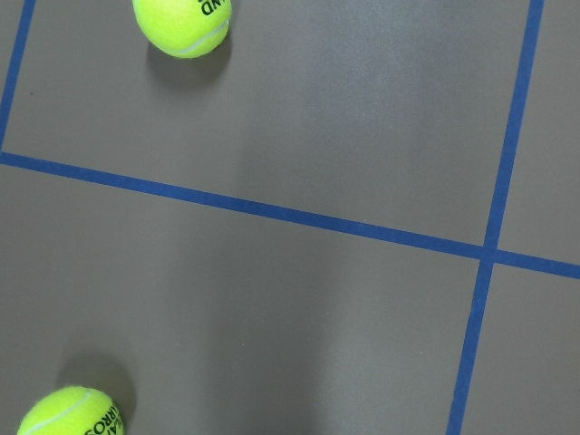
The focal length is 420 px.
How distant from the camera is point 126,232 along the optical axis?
0.338 m

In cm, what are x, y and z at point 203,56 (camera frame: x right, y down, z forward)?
(-7.0, -12.9, 33.8)

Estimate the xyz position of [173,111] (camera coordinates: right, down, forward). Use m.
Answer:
(-0.095, -0.084, 0.339)

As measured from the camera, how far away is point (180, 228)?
13.18 inches

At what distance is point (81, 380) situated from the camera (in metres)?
0.337

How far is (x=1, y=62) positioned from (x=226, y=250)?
0.252m

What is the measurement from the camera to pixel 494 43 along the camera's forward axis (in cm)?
31.9

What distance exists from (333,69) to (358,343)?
0.701 ft

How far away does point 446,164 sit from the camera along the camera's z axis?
319mm

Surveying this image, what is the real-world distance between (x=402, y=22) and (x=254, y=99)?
0.130m

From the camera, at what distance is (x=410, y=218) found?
0.320 metres

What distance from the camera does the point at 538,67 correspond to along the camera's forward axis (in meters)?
0.315

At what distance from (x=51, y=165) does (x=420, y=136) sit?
300 mm

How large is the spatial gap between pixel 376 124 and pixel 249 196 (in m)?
0.114

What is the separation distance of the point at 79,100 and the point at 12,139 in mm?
67

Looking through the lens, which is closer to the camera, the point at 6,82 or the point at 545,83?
the point at 545,83

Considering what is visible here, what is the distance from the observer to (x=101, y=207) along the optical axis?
34.1 cm

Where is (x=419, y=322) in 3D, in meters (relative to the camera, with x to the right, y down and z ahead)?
(0.098, 0.081, 0.316)

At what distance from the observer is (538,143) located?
12.33 inches

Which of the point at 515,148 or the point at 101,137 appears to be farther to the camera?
the point at 101,137

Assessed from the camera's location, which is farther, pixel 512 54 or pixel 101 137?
pixel 101 137
